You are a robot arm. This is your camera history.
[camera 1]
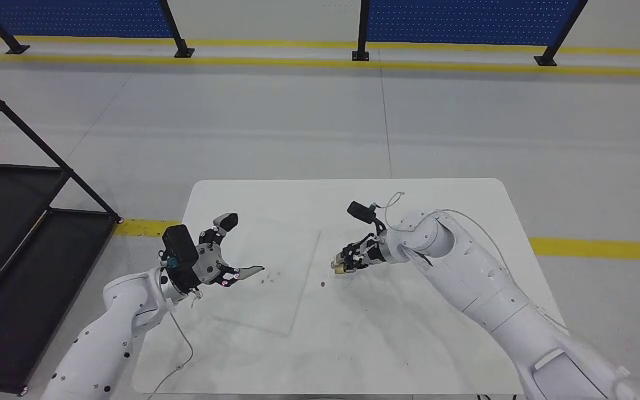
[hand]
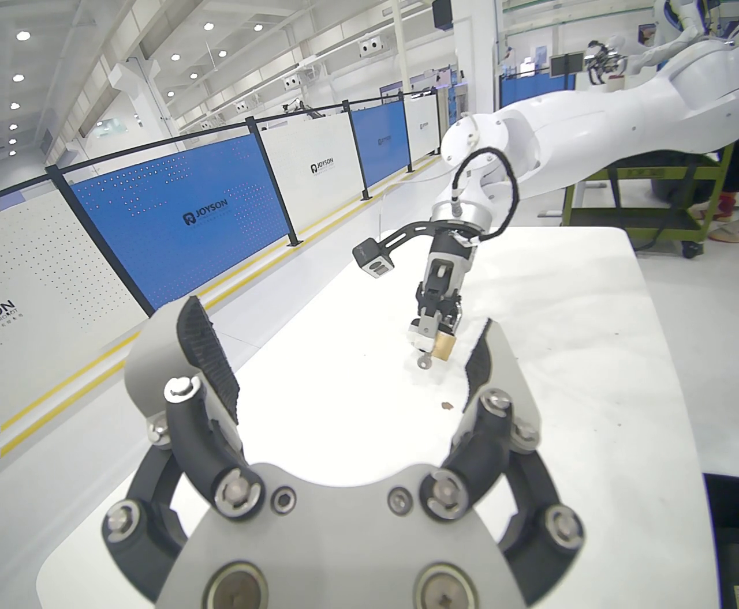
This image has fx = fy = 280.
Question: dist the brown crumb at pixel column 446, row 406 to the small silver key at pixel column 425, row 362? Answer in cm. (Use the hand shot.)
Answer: 5.9cm.

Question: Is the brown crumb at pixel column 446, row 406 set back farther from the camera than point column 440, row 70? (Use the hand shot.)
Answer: No.

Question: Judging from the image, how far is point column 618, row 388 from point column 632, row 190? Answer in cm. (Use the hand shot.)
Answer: 279.0cm.

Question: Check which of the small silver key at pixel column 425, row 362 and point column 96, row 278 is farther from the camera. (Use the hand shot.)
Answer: Point column 96, row 278.

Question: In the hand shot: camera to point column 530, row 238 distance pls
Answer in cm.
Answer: 62.7cm.

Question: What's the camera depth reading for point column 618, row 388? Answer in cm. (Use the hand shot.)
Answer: 30.3cm.

